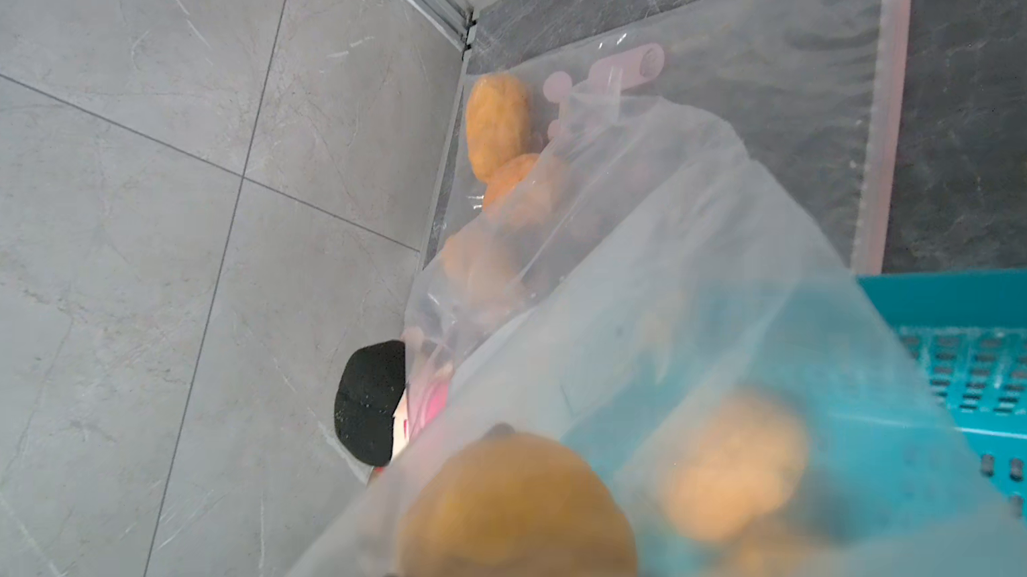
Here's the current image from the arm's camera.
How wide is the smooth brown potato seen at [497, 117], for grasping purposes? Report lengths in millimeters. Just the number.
58
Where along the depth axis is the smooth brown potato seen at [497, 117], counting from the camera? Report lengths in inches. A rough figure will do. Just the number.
16
